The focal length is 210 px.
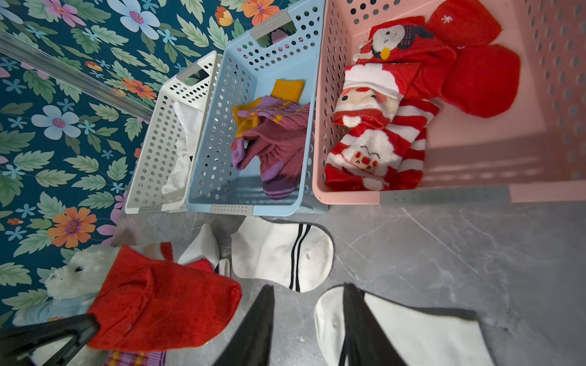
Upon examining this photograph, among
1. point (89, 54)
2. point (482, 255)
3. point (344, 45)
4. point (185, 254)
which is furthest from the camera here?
point (89, 54)

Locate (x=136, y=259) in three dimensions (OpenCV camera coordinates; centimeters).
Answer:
(-16.3, 7.5, 20.1)

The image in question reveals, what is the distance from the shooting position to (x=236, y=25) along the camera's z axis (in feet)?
1.408

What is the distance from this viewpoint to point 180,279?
0.703 feet

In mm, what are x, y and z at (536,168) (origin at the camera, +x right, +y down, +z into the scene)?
(213, -8, 186)

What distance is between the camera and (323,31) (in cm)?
25.9

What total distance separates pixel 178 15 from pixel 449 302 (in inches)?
24.38

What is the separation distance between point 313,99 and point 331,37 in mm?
103

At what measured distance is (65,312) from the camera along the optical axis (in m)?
0.431

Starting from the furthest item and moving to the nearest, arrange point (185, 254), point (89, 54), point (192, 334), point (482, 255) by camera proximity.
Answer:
point (89, 54)
point (185, 254)
point (192, 334)
point (482, 255)

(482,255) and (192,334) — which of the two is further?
(192,334)

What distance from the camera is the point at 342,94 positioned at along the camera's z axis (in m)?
0.258

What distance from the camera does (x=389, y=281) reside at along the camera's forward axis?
8.74 inches

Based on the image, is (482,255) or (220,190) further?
(220,190)

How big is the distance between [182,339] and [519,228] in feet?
1.105

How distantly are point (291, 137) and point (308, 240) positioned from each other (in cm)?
13.4

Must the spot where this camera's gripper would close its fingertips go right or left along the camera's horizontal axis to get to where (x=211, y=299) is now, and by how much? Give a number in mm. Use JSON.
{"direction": "left", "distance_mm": 101}

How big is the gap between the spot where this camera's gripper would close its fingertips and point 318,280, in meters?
0.180

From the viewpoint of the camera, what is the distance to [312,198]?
9.07 inches

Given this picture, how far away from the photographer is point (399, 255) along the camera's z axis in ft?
0.738

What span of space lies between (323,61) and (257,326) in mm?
257

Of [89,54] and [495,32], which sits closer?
[495,32]

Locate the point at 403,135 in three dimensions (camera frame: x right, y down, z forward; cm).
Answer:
(10.7, -4.2, 21.7)

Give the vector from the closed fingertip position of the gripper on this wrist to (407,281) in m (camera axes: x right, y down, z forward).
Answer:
(0.109, 0.050, 0.119)

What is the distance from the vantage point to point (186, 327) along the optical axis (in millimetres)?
211

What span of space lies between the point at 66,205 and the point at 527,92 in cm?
97.4

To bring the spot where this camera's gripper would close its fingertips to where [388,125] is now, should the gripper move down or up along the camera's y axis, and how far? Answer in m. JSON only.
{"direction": "up", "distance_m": 0.104}
